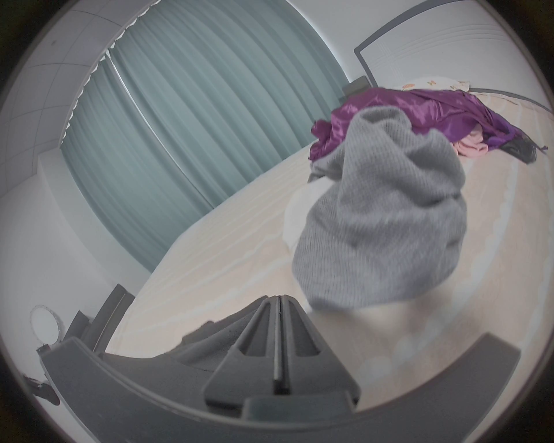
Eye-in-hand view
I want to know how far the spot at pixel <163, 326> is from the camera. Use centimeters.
23.7 centimeters
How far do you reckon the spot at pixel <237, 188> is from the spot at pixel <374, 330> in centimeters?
136.5 centimeters
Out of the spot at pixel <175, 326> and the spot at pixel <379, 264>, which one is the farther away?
The spot at pixel <175, 326>
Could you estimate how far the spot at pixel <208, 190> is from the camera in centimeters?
131.1 centimeters
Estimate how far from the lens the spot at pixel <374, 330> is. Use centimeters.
8.3 centimeters
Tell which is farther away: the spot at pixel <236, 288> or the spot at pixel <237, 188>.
The spot at pixel <237, 188>
